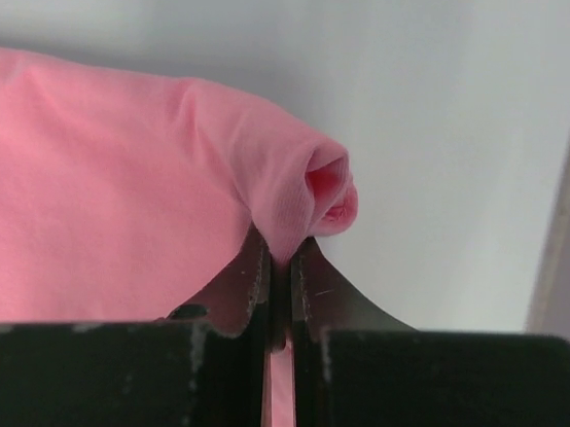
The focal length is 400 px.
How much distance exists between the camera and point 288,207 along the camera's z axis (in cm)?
12.0

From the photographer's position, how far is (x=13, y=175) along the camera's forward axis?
16.8 centimetres

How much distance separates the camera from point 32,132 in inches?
6.53

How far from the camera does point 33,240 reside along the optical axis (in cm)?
16.8

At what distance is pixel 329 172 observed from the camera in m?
0.127

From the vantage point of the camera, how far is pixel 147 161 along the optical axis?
0.167 m

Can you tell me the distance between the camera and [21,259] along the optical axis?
0.165 m

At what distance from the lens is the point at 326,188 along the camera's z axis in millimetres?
128

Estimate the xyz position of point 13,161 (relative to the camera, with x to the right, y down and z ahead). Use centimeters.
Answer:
(-11.6, -2.2, 16.8)

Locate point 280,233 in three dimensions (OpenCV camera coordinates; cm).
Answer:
(-0.2, 0.6, 11.8)

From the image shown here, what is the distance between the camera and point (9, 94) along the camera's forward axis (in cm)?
16.2

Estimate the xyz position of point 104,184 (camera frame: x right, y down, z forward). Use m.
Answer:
(-0.079, -0.012, 0.171)

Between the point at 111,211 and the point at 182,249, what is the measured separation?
0.035 m
